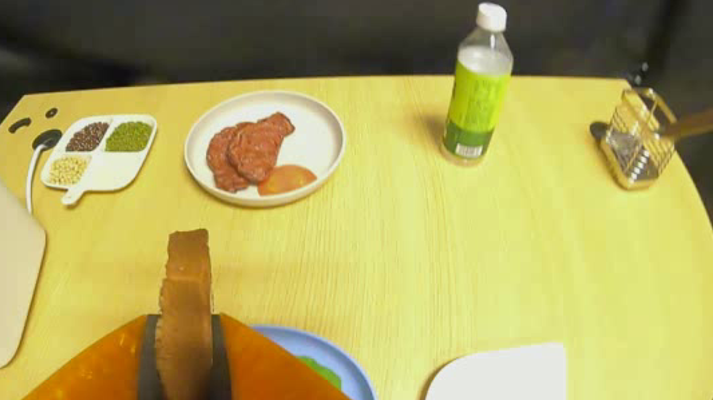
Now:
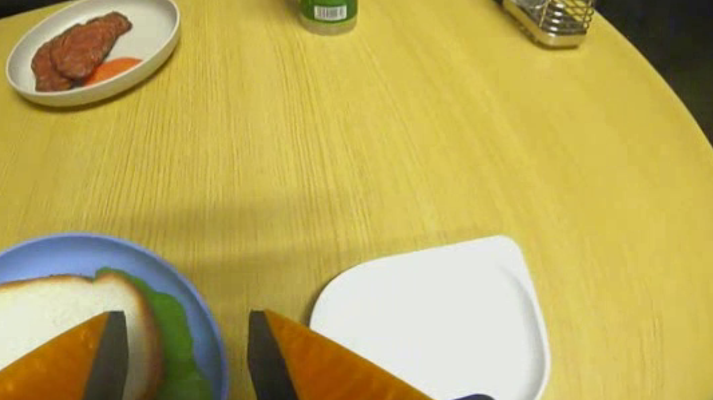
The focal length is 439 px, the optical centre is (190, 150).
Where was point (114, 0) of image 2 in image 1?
[280, 100]
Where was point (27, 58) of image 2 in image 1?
[201, 147]
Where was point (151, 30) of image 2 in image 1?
[318, 143]
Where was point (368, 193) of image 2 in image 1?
[477, 309]
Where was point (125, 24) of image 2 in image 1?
[289, 127]
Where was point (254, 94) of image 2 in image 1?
[403, 215]
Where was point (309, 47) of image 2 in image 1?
[446, 176]
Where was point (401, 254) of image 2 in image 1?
[490, 357]
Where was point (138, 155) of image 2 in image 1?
[310, 259]
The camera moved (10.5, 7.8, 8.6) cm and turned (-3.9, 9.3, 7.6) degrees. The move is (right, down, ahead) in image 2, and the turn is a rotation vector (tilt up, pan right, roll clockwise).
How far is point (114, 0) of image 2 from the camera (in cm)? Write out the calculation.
Match in image 1: (280, 100)
Lens distortion: too large to triangulate
Depth ≈ 51.3 cm
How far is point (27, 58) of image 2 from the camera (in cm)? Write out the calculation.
Match in image 1: (201, 147)
Lens distortion: too large to triangulate
Depth ≈ 48.3 cm
